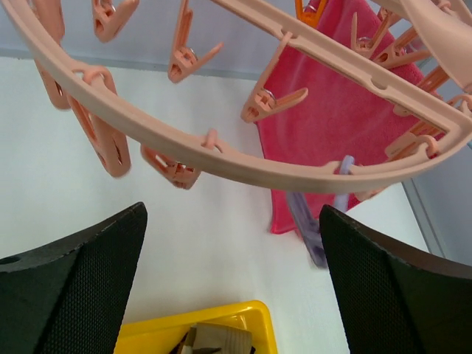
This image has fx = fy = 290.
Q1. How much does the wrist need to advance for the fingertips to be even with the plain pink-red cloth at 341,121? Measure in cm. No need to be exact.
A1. 21 cm

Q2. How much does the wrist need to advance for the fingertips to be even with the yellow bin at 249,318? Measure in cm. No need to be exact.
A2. 2 cm

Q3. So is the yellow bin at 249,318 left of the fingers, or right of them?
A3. right

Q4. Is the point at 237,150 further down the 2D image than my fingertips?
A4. no

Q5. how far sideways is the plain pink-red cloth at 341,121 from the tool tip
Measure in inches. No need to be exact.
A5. right by 5 in

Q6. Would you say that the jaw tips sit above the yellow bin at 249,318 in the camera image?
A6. yes

